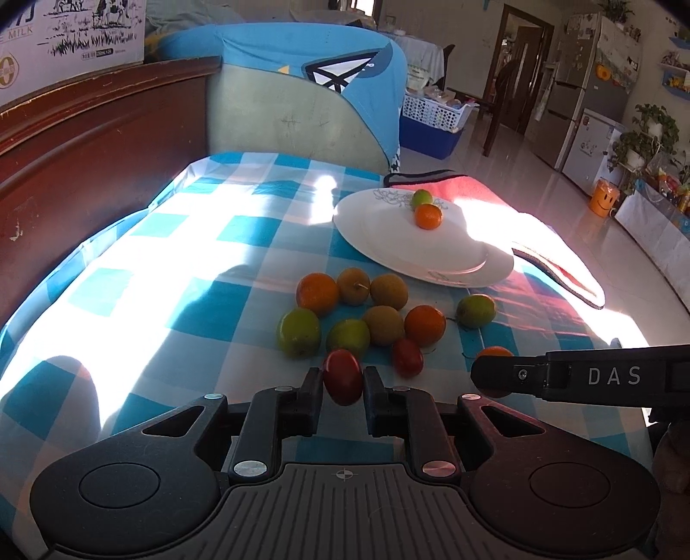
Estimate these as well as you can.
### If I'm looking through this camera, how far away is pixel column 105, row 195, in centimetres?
25.9 cm

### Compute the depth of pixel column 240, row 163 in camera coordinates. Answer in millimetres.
463 mm

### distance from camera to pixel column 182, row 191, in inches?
15.1 in

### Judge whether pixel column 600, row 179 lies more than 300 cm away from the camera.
No

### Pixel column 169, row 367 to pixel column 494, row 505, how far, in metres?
0.205 m

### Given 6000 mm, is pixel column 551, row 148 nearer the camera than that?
Yes

